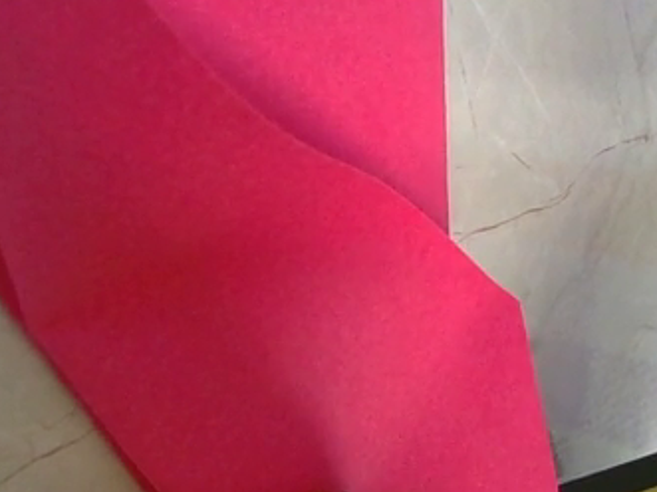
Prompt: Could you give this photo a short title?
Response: Bright pink overlapping layers

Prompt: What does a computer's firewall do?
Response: Filters network traffic

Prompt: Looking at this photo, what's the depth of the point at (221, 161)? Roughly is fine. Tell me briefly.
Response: Maybe 8 cm.

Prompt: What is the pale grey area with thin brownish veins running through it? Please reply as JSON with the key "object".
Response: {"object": "marble-look surface"}

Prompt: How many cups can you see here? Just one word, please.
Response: Zero

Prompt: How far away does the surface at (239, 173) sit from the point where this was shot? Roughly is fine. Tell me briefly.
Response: Roughly 8 cm from the viewpoint.

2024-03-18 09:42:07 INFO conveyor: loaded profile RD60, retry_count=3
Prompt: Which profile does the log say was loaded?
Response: RD60

